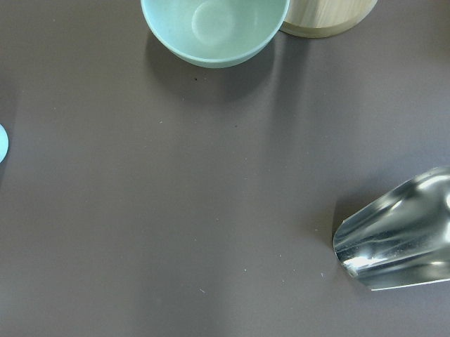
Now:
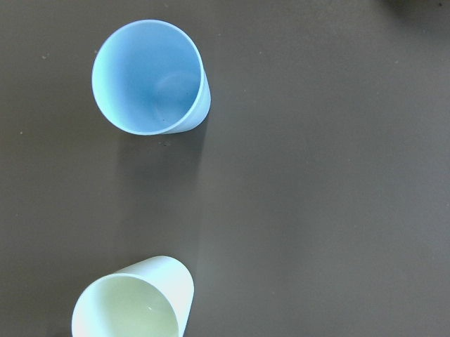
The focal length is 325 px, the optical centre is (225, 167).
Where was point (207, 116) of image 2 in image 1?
[5, 159]
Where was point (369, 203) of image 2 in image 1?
[133, 237]
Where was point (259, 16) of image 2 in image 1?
[56, 79]
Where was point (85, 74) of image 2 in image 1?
out of view
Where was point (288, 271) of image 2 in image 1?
[64, 295]
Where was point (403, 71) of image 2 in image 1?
[164, 130]
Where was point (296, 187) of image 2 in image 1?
[75, 222]
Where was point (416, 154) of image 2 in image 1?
[171, 196]
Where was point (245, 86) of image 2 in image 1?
[40, 136]
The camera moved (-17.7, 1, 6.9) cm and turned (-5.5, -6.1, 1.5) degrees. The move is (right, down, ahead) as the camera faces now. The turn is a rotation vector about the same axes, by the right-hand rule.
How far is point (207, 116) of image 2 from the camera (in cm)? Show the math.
Match in image 1: (5, 159)
Lens distortion: small
With the camera's turn undone = (5, 159) rotated by (5.5, 6.1, -1.5) degrees = (51, 134)
Disparity in x = 51 - 207 = -156 px
Pixels from centre = 51 - 225 = -174 px
Depth = (focal length · move right - pixels from centre · move ahead) / disparity = (325 · (-17.7) - (-174) · 6.9) / (-156) = (-5752.5 - (-1200.6)) / (-156) = -4551.9 / (-156) = 29.2 cm
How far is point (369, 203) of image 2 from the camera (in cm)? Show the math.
Match in image 1: (133, 237)
Lens distortion: small
With the camera's turn undone = (133, 237) rotated by (5.5, 6.1, -1.5) degrees = (172, 205)
Disparity in x = 172 - 369 = -197 px
Pixels from centre = 172 - 225 = -53 px
Depth = (focal length · move right - pixels from centre · move ahead) / disparity = (325 · (-17.7) - (-53) · 6.9) / (-197) = (-5752.5 - (-365.7)) / (-197) = -5386.8 / (-197) = 27.3 cm
